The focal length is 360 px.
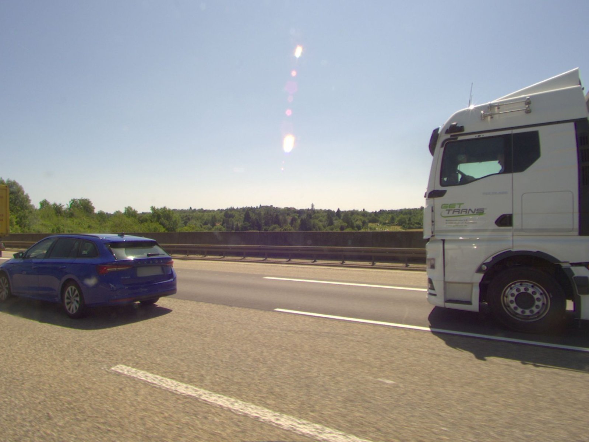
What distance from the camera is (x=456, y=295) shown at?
6215 millimetres

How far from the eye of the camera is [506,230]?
226 inches

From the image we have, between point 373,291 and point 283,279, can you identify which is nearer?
point 373,291

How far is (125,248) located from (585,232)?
6.99 m

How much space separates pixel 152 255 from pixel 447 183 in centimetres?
516

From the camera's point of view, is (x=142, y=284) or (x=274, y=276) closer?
(x=142, y=284)

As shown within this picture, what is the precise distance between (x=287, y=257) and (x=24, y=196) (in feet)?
189

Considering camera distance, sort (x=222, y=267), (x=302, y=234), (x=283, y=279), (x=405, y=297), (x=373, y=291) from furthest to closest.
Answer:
(x=302, y=234), (x=222, y=267), (x=283, y=279), (x=373, y=291), (x=405, y=297)

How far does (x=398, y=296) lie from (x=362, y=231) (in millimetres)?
7984

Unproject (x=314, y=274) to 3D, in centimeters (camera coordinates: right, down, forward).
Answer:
(70, 180, 1260)

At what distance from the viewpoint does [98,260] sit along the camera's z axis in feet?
19.4

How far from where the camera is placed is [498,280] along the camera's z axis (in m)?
6.25

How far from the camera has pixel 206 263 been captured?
16939mm

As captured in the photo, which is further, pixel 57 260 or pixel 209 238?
pixel 209 238

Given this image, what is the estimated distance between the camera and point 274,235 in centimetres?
1864

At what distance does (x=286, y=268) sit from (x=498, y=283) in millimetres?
9138

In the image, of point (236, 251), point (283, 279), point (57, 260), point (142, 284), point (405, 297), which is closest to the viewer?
point (142, 284)

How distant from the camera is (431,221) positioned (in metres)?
6.34

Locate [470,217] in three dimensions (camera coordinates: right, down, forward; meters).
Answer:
(2.83, -0.06, 6.04)

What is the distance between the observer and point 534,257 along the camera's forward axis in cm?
583

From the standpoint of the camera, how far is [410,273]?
43.0 ft

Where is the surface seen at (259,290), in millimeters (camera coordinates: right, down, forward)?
(-904, 1722, 9244)

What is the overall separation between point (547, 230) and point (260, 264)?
1202cm
